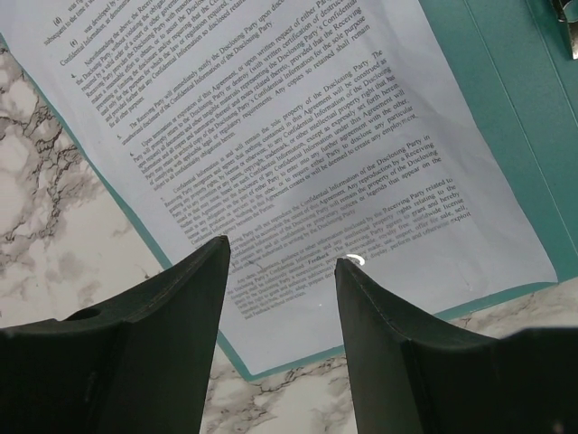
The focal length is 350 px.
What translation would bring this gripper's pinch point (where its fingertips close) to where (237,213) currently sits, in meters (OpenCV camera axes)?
(-0.027, -0.024, 0.074)

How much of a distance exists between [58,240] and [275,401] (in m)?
0.210

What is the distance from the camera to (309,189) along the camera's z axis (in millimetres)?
205

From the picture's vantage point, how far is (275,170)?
20.6 centimetres

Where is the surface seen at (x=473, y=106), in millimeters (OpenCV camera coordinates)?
(89, -56, 170)

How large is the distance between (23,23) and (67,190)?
10.5 centimetres

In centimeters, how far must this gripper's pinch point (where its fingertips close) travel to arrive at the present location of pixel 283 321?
10.8

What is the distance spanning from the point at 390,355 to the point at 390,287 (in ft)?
0.502

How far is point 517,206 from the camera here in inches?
7.08

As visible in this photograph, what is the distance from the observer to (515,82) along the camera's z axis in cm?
16.2

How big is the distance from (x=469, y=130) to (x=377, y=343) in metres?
0.135

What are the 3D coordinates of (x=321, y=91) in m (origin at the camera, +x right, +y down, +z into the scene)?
(0.016, -0.068, 0.185)

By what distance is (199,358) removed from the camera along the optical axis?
111 millimetres

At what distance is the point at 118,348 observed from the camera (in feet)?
0.201

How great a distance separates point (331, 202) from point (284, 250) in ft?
0.149

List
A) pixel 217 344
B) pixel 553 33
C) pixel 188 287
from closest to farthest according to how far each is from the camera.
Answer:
pixel 188 287
pixel 553 33
pixel 217 344

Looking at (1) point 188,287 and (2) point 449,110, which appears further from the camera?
(2) point 449,110

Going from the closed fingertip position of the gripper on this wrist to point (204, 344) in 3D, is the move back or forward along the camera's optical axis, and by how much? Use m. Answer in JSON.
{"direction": "back", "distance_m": 0.030}

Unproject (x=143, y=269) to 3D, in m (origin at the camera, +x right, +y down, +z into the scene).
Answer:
(-0.109, 0.036, 0.260)

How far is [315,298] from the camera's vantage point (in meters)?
0.231

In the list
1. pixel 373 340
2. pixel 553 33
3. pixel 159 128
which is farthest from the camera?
pixel 159 128

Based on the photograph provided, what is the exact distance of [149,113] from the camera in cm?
21.3

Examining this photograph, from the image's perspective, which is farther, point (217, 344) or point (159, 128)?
point (217, 344)

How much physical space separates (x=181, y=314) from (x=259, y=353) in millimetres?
182

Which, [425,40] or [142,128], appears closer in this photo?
[425,40]

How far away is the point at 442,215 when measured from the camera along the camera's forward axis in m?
0.192

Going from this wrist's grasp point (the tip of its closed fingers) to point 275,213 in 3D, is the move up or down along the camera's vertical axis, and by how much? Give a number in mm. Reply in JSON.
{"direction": "up", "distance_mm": 23}
